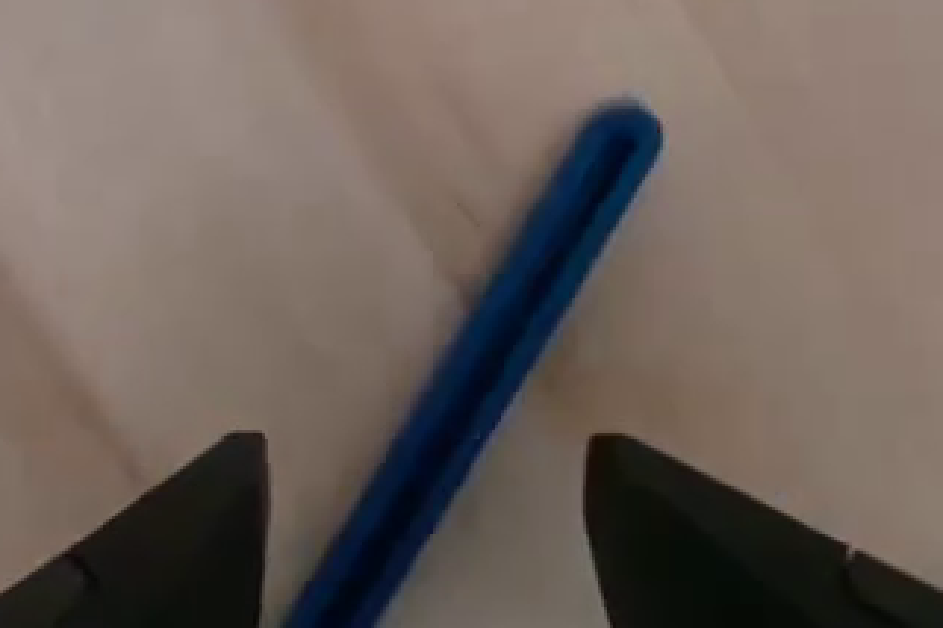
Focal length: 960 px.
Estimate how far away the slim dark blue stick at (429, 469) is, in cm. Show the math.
Actual size ≈ 1.0 cm
Endpoints: (389, 445), (457, 486)
Apparent size = √((457 − 389)² + (486 − 445)²) = 79 px
Distance from the camera = focal length × actual size / apparent size = 960 × 1.0 / 79 = 12.2 cm
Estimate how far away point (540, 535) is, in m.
0.125
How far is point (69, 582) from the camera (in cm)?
7.1
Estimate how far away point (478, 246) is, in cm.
12.4
